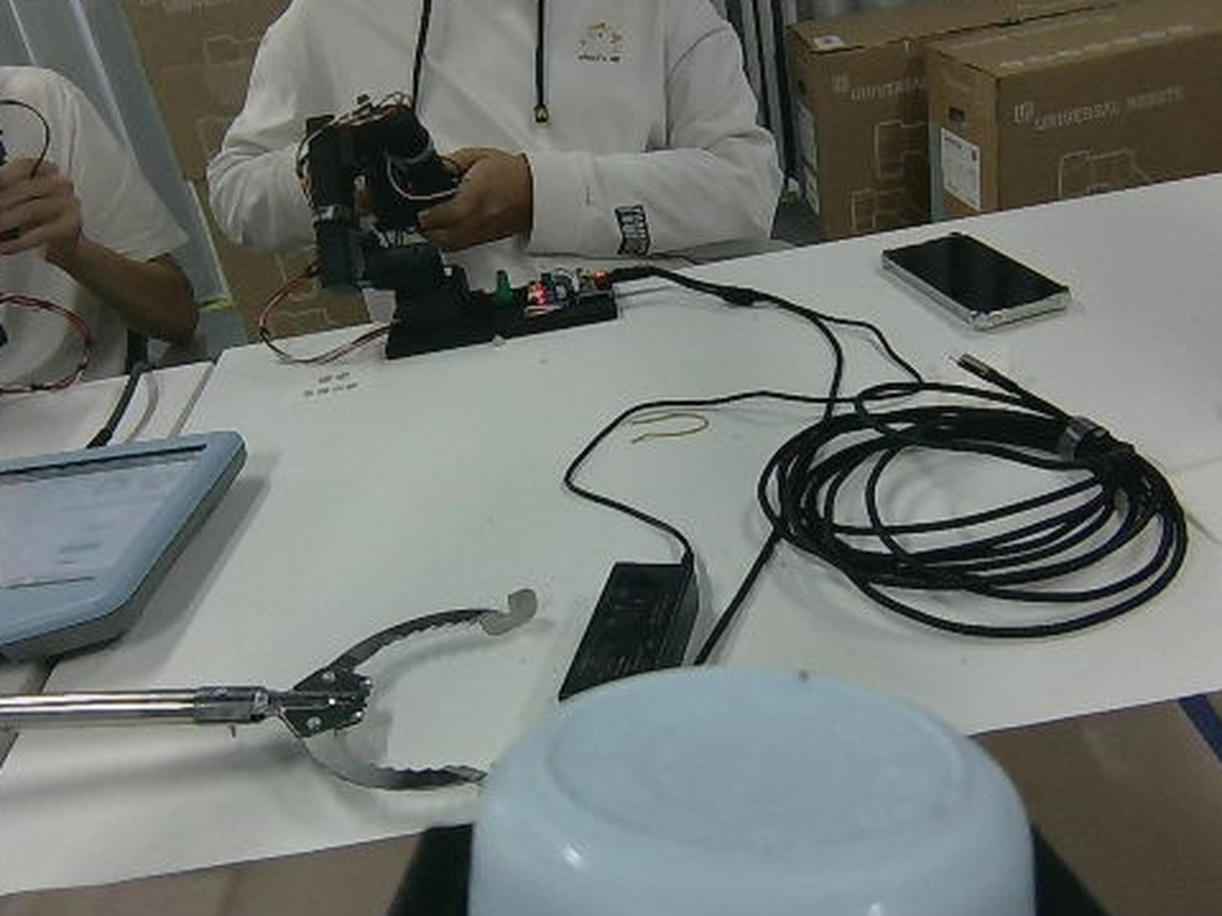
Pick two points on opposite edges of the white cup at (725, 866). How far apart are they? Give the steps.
Physical size ≈ 5.4 cm
Edge pixels: (473, 866), (1029, 866)
Size in the image = 1029 - 473 = 556 px
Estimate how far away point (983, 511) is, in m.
0.673
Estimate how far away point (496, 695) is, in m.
0.607
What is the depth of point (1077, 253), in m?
0.959
